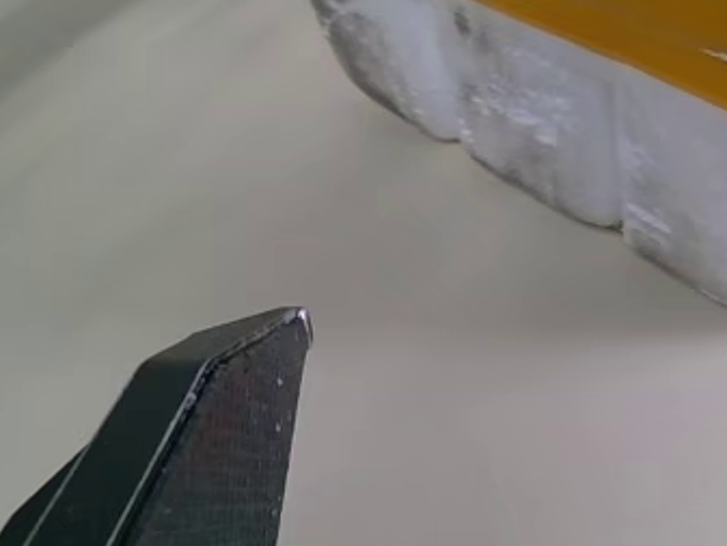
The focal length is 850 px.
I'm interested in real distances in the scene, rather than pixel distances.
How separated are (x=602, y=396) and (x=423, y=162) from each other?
132 millimetres

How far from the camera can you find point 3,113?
1.455ft

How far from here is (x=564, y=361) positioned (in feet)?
0.88

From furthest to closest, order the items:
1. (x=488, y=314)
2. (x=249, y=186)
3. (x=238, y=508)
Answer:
(x=249, y=186) → (x=488, y=314) → (x=238, y=508)

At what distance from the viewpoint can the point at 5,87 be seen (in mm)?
459

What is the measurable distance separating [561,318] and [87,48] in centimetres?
31.3

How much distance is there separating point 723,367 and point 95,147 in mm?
293

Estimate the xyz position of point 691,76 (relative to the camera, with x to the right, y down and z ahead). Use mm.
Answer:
(80, -48, 200)

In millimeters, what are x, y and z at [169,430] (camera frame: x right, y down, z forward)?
(-16, 13, 72)

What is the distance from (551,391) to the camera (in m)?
0.26

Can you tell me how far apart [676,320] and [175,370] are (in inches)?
8.67

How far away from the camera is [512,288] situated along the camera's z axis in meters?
0.29

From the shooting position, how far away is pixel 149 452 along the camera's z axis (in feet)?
0.23

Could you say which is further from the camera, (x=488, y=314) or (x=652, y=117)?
(x=488, y=314)

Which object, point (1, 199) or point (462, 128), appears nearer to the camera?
point (462, 128)

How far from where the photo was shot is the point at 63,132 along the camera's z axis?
1.379 feet

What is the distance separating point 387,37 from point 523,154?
69 mm

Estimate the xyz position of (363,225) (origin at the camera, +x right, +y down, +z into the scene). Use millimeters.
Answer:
(1, -18, 330)

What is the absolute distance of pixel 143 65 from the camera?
44.4cm

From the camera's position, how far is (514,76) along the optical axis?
0.874 ft

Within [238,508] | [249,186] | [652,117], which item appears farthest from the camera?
[249,186]

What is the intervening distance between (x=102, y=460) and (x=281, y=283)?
250mm

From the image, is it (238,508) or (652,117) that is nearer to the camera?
(238,508)
